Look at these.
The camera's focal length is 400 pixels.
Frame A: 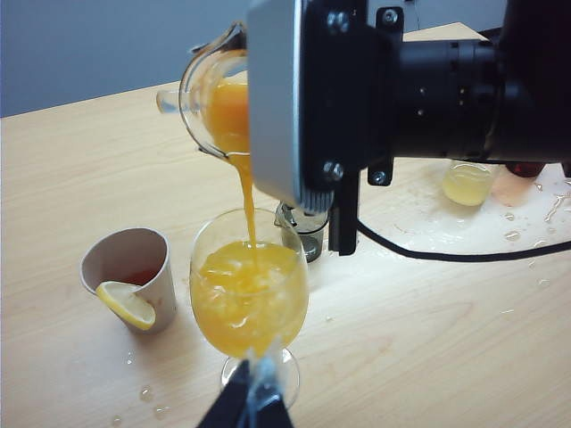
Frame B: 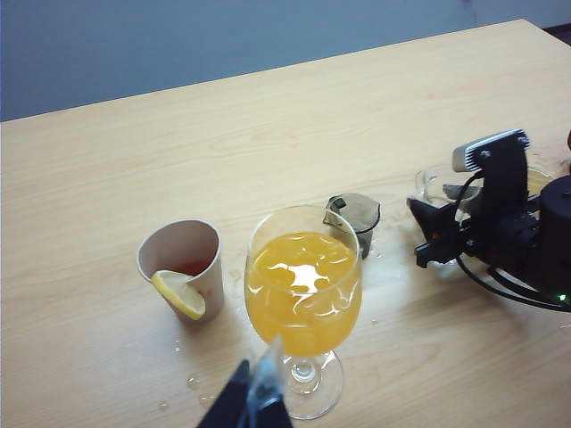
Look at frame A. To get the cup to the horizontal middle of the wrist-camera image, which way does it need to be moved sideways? right
